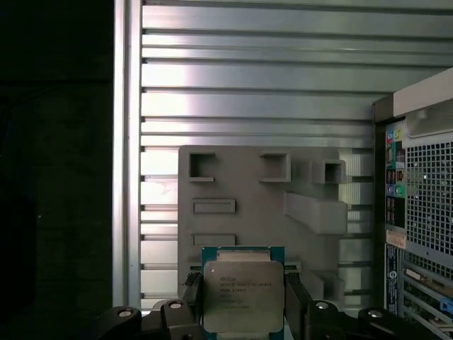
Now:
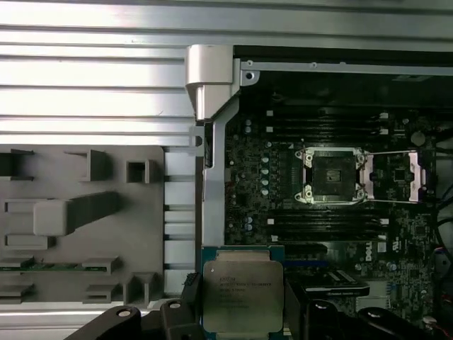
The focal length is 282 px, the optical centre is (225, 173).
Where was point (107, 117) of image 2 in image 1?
[285, 118]
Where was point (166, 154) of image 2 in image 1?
[342, 154]
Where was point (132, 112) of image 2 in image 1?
[310, 114]
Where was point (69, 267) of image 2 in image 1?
hidden
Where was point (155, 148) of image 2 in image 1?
[334, 149]
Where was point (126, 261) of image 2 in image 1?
[303, 259]
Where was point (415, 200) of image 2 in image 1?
out of view
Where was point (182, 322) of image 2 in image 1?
on the gripper
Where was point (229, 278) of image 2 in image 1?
moved
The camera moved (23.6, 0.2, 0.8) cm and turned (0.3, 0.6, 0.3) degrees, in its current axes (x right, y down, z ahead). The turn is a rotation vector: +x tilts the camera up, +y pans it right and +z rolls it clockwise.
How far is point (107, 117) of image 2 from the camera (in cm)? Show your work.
Match in image 1: (285, 118)
Lens distortion: small
With the camera's turn undone = (285, 118) rotated by (-0.3, -0.6, -0.3) degrees = (282, 119)
Parallax in x = 282 - 107 = 175 px
Pixels from centre = 282 - 225 = 57 px
Depth = (focal length * move right - pixels from centre * move ahead) / parallax = (282 * 23.6 - 57 * 0.8) / 175 = (6655.2 - 45.6) / 175 = 6609.6 / 175 = 37.8 cm
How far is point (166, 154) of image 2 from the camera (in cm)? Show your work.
Match in image 1: (342, 154)
Lens distortion: small
With the camera's turn undone = (342, 154) rotated by (-0.3, -0.6, -0.3) degrees = (338, 155)
Parallax in x = 338 - 166 = 172 px
Pixels from centre = 338 - 225 = 113 px
Depth = (focal length * move right - pixels from centre * move ahead) / parallax = (282 * 23.6 - 113 * 0.8) / 172 = (6655.2 - 90.4) / 172 = 6564.8 / 172 = 38.2 cm
